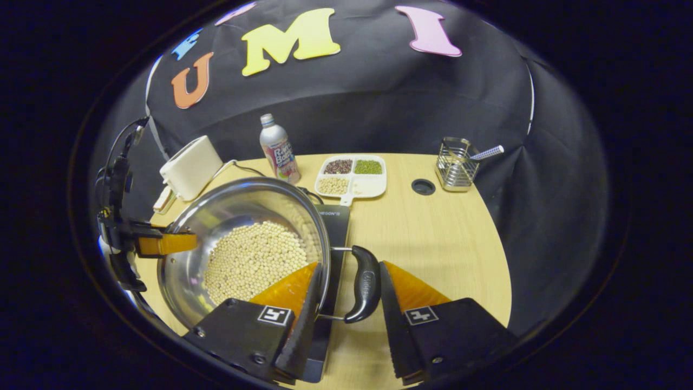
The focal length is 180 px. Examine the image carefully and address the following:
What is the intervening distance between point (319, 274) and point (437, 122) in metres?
0.570

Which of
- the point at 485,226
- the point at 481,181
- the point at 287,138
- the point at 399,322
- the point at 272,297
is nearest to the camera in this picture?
the point at 399,322

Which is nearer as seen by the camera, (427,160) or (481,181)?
(427,160)

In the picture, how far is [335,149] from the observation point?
60.4cm

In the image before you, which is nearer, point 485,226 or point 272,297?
point 272,297

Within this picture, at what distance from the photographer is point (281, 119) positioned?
52.3 centimetres

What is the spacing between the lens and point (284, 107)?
1.595 feet

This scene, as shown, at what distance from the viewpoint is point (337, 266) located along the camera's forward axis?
8.03 inches

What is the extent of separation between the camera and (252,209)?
0.765ft

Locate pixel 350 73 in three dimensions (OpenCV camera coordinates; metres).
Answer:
(0.007, -0.415, 0.386)

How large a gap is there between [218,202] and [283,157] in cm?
19.0

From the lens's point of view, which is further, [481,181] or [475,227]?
[481,181]

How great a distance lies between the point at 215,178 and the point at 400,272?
2.220ft

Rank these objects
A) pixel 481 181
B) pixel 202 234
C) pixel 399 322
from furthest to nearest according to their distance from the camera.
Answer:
pixel 481 181, pixel 202 234, pixel 399 322

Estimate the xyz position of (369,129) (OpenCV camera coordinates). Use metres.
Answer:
(0.071, -0.256, 0.526)

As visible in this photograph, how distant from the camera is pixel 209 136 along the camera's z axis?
571 millimetres

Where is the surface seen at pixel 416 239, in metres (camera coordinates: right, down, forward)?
(0.112, 0.075, 0.265)

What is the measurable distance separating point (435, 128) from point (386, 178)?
0.303 meters

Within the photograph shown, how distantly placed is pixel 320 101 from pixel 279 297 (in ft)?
1.854

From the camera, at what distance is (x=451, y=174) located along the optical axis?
300 millimetres

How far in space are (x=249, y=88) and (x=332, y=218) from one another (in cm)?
59.5

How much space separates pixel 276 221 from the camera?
23.1cm

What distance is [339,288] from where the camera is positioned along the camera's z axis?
0.195 metres
